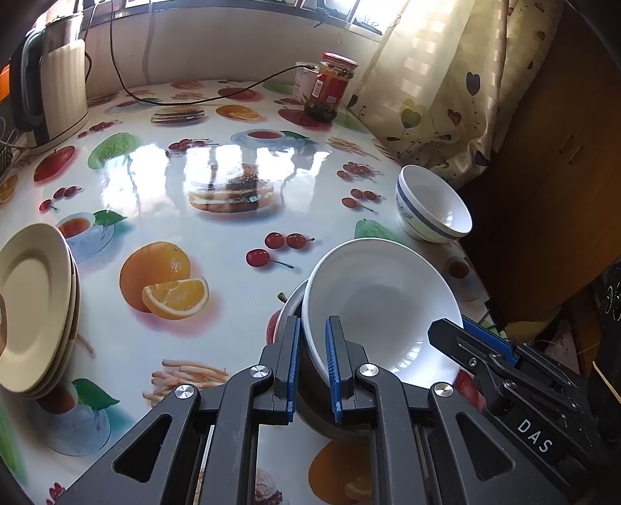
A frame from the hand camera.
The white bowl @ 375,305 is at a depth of 161 mm.
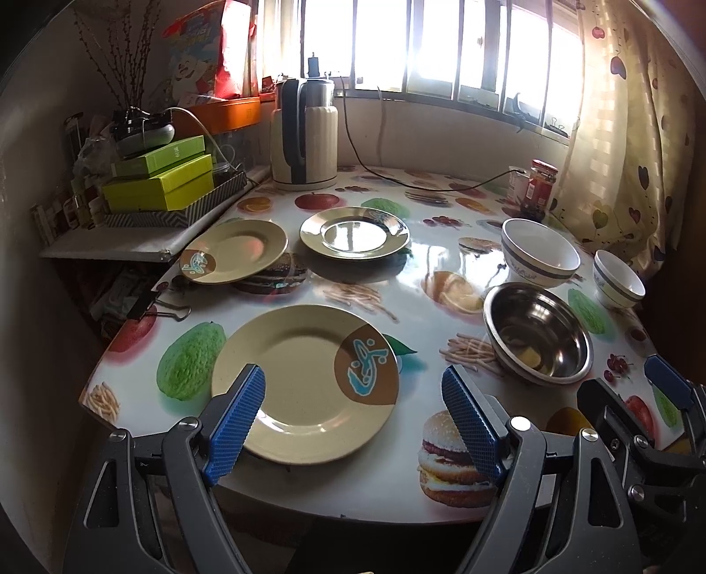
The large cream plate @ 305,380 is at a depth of 206 mm.
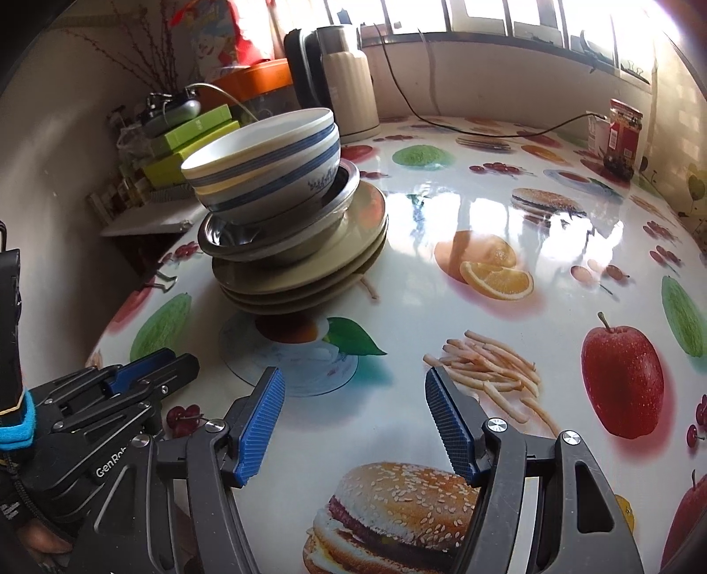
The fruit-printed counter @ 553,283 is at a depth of 156 mm.
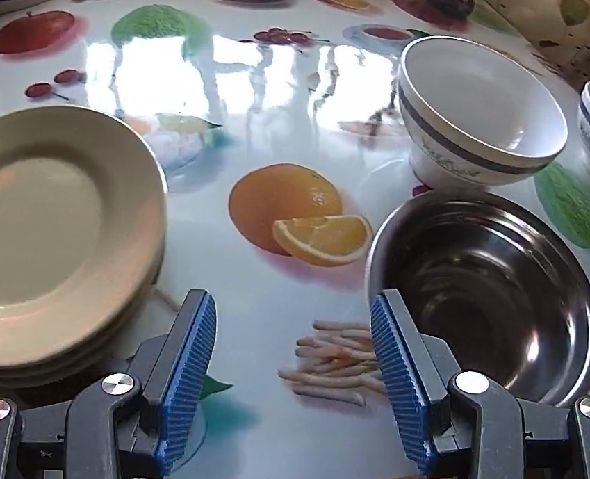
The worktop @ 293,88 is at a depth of 302 mm.
